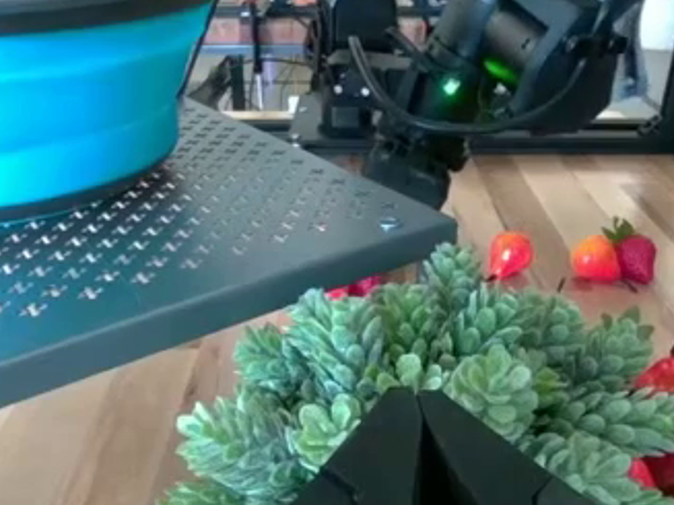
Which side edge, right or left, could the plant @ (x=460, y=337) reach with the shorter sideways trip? right
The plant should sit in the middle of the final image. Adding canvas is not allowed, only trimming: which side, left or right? left
